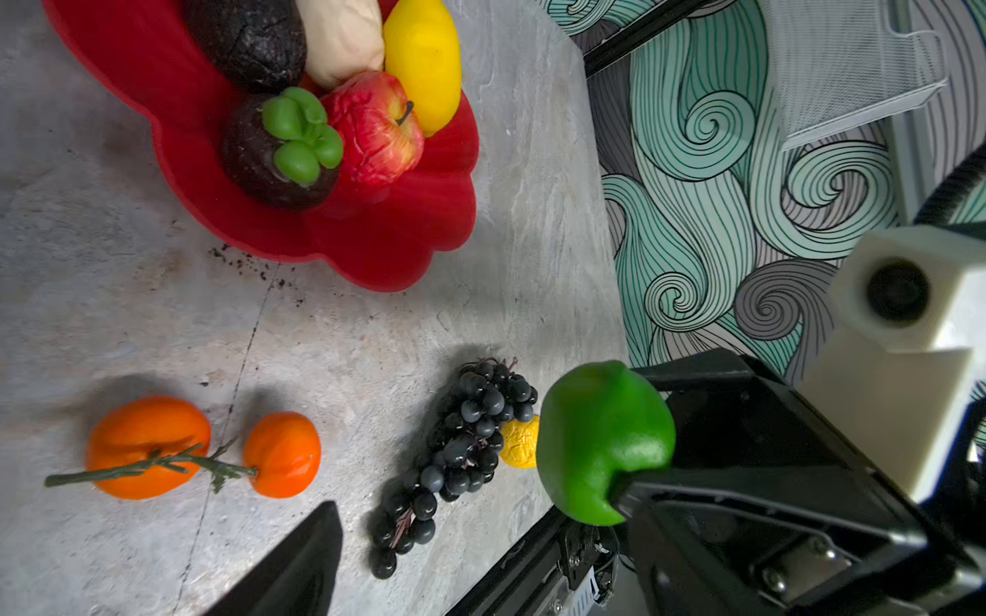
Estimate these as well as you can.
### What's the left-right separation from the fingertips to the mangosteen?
Left 11 cm.

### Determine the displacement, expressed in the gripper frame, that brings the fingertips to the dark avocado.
Left 12 cm, up 13 cm and forward 17 cm.

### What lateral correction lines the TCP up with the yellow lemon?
Left 4 cm.

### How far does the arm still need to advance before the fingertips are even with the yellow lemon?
24 cm.

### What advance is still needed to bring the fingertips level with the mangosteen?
14 cm.

